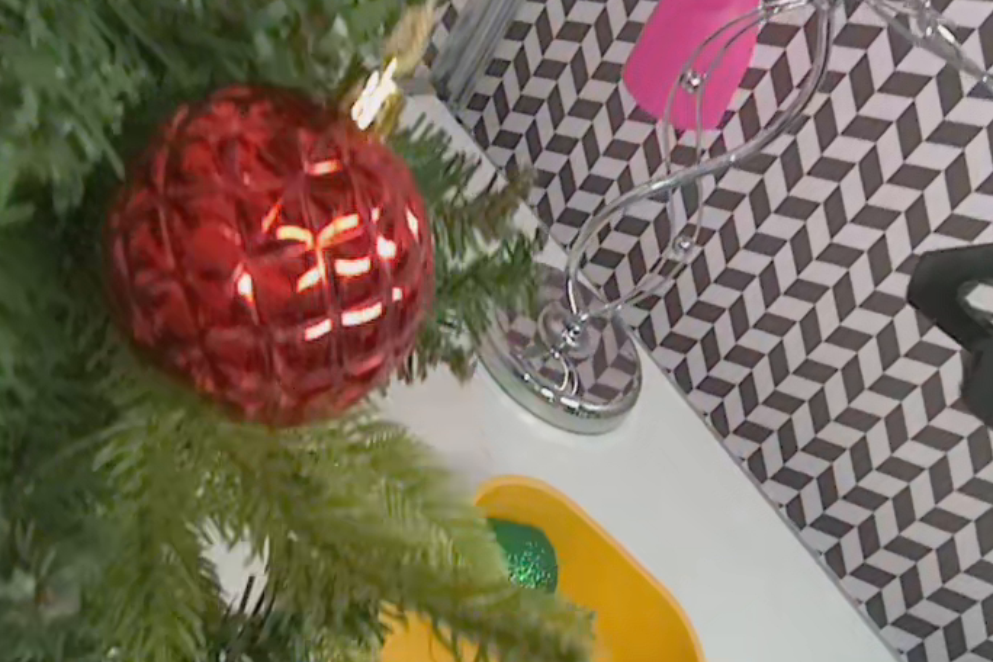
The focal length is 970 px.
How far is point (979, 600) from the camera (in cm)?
76.0
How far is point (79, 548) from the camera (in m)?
0.148
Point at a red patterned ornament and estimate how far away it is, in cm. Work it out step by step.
Location: (267, 222)
Opposite edges: (191, 383), (357, 127)
Span in the image = √((357 - 191)² + (383 - 127)²) = 305 px
Physical span ≈ 4.7 cm
Depth = focal length · physical span / span in the image = 970 · 4.7 / 305 = 14.9 cm
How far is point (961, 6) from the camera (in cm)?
67.2
